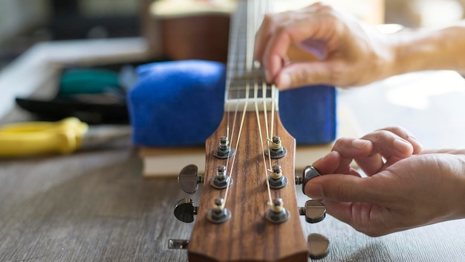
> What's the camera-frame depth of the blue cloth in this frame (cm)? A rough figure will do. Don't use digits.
Seventy-six centimetres.
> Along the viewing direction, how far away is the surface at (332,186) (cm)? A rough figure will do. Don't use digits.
Fifty-five centimetres.
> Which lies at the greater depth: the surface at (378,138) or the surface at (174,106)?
The surface at (174,106).
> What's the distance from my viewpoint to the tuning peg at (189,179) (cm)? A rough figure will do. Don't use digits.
Fifty-five centimetres.
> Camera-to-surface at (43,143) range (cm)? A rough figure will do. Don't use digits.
Eighty-four centimetres.
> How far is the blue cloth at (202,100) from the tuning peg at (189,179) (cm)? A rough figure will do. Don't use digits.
Twenty-two centimetres.
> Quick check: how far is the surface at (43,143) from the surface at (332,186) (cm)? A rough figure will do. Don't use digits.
Thirty-nine centimetres.
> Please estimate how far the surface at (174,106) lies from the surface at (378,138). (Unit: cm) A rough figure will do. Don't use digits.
Twenty-five centimetres.
